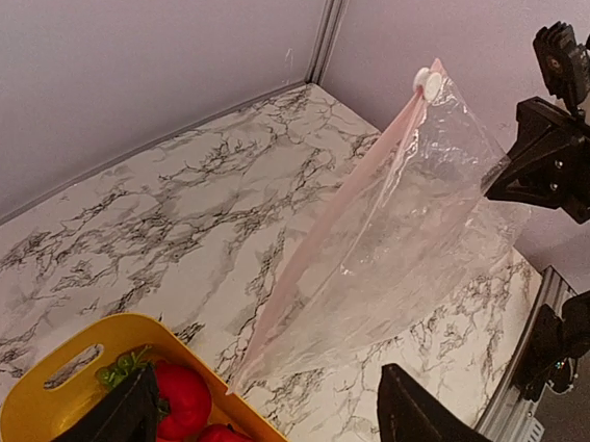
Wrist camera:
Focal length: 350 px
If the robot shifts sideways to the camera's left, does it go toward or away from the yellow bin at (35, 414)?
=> toward
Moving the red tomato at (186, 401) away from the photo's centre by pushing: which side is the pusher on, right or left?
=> right
